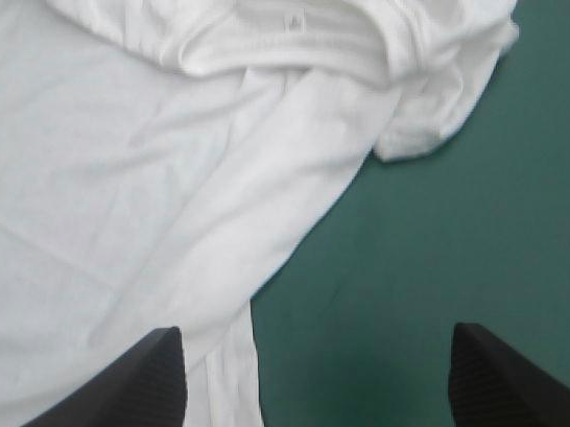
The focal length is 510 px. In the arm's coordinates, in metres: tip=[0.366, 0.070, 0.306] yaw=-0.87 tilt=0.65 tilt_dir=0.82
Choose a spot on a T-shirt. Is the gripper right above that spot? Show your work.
T-shirt: pixel (129, 187)
Spot straight below the gripper: (335, 372)
Error right in the picture ≈ -0.154 m
Error up in the picture ≈ 0.130 m
Picture right, in the arm's axes = (cos(yaw), sin(yaw)) = (cos(-0.87), sin(-0.87)) = (0.645, -0.764)
Picture up, in the arm's axes = (-sin(yaw), cos(yaw)) = (0.764, 0.645)
Move = error right × picture right + error up × picture up = -0.154 × (0.645, -0.764) + 0.130 × (0.764, 0.645) = (0.000, 0.202) m
Goal = tip + move = (0.366, 0.070) + (0.000, 0.202) = (0.366, 0.272) m
Distance to move = √(0.000² + 0.202²) = 0.202 m
Lined up (within 0.02 m)? 0.202 ≥ 0.02, so no
